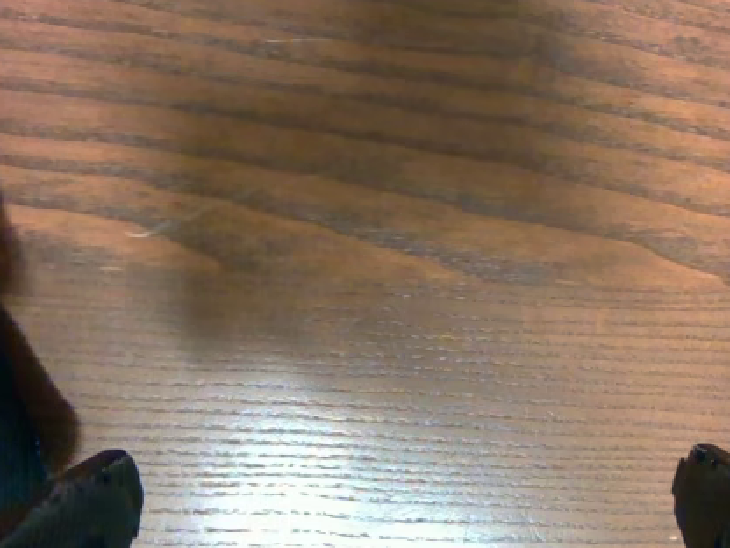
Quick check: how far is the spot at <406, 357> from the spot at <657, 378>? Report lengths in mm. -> about 83 mm
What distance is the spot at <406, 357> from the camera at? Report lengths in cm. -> about 17.5 cm
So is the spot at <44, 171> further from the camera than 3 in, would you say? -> yes
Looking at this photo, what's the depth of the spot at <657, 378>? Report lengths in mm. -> about 178 mm
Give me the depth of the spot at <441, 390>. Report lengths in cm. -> about 17.6 cm
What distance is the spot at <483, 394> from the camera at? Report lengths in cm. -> about 17.6 cm
